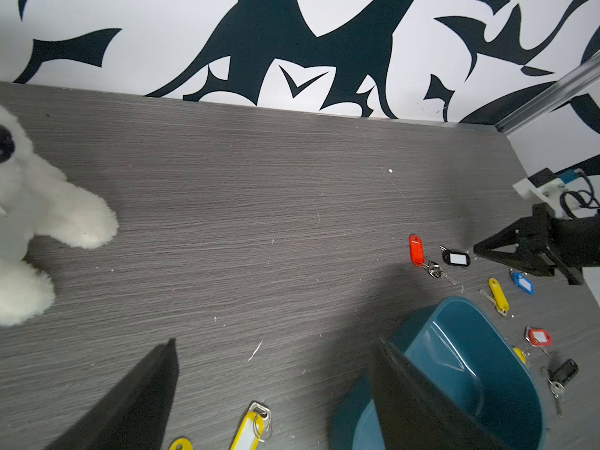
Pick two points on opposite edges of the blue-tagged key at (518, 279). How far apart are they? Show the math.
Real span: about 5.3 cm
Edges: (509, 272), (533, 290)
Span in pixels = sqrt((533 - 509)^2 + (290 - 272)^2) = 30 px
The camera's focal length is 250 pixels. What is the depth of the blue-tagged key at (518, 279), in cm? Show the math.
Depth = focal length * real span / span in pixels = 250 * 5.3 / 30 = 44.2 cm
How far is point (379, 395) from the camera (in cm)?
8.8
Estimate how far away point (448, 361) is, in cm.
34.5
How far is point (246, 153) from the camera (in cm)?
39.4
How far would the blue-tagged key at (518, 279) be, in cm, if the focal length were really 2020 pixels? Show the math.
Depth = focal length * real span / span in pixels = 2020 * 5.3 / 30 = 356.9 cm
